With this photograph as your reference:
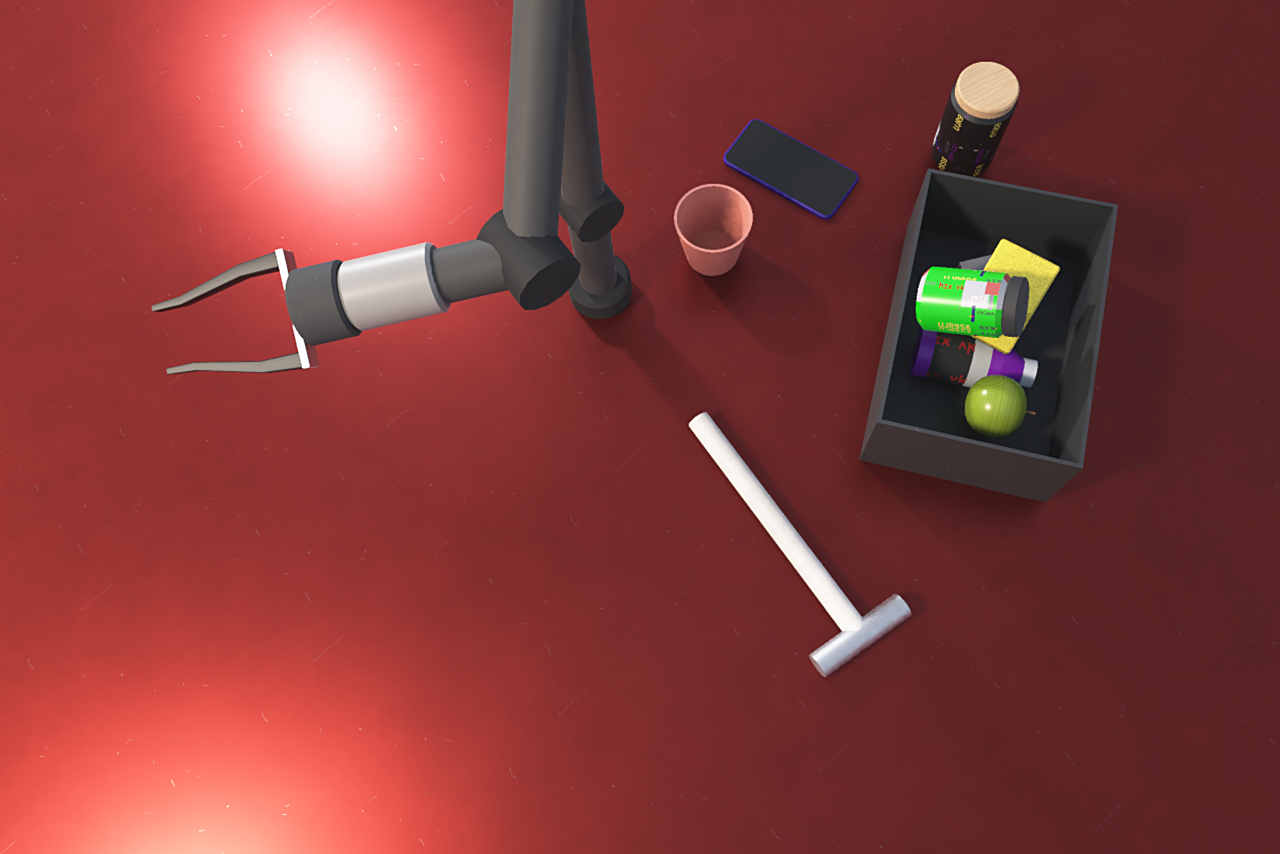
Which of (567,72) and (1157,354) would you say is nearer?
(567,72)

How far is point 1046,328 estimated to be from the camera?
1213 mm

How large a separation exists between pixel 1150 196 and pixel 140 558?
48.32 inches

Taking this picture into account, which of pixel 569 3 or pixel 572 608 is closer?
pixel 569 3

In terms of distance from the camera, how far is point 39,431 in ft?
4.054

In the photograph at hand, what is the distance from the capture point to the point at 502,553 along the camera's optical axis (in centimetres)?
115.9

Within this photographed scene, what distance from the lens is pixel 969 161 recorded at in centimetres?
125.0

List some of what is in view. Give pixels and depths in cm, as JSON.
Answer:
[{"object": "hammer", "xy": [803, 559], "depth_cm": 111.5}]

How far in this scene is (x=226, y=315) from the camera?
127.5 cm

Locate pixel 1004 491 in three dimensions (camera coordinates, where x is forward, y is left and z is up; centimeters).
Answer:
(115.0, -39.1, -6.9)

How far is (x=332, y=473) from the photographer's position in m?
1.200

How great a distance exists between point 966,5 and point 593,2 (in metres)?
0.480

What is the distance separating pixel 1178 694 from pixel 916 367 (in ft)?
1.376

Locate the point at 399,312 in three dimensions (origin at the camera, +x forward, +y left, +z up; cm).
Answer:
(81.5, 18.3, 8.7)

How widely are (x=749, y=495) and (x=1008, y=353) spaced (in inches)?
12.45

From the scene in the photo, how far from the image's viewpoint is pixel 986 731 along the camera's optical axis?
1073mm

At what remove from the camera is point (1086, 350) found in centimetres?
110.6
